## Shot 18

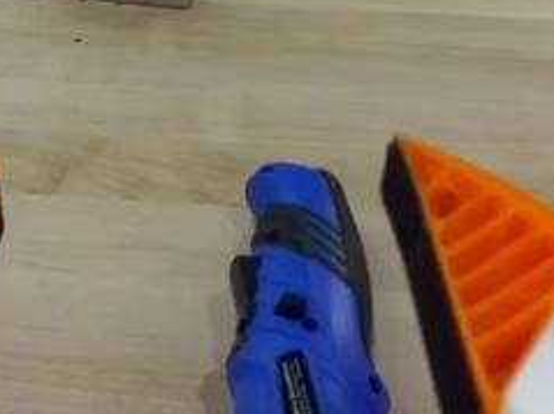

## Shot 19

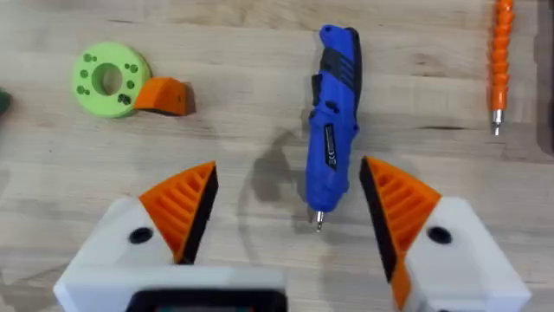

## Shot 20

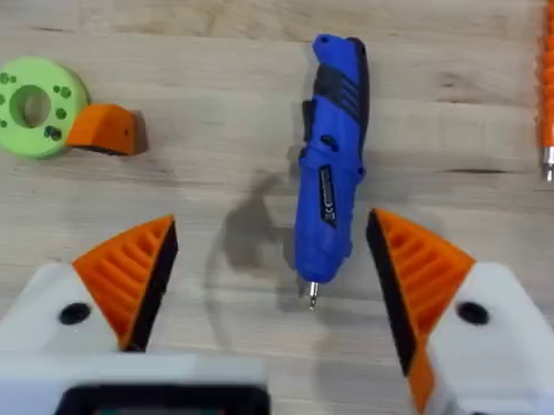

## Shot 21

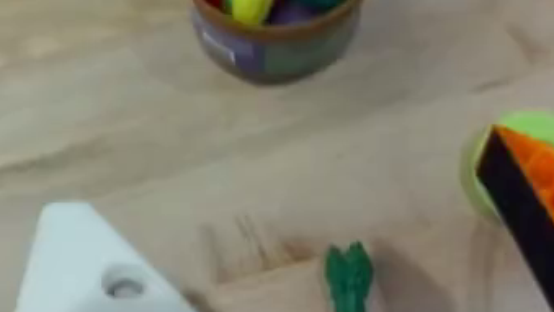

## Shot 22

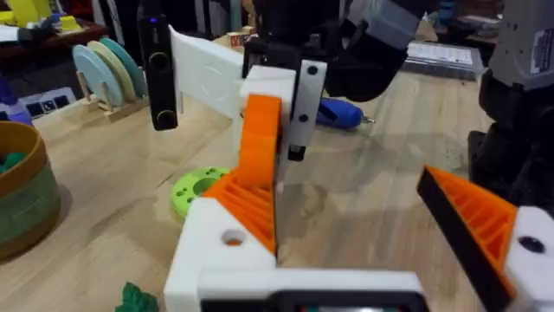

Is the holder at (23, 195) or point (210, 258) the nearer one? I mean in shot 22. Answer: Point (210, 258)
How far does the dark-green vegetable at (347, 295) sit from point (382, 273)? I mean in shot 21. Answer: 0.042 m
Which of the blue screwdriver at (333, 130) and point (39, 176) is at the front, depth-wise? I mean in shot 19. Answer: The blue screwdriver at (333, 130)
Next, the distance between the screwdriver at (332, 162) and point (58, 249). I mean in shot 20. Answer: 0.264 m
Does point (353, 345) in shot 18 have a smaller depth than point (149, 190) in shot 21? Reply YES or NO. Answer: YES
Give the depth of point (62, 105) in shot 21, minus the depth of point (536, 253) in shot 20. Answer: 0.127 m
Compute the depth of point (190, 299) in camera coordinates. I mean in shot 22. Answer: 0.116 m
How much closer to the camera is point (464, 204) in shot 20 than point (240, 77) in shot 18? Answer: 0.106 m
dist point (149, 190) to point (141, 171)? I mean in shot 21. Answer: 0.018 m
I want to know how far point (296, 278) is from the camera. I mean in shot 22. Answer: 0.108 m
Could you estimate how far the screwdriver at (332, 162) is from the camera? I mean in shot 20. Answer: 0.339 m
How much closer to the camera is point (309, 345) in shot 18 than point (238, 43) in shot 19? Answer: 0.079 m
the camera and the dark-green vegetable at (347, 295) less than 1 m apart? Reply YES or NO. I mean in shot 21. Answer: YES
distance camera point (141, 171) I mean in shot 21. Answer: 0.483 m
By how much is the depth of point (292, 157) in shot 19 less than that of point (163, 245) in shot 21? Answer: 0.074 m
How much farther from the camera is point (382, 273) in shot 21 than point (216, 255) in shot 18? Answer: 0.066 m
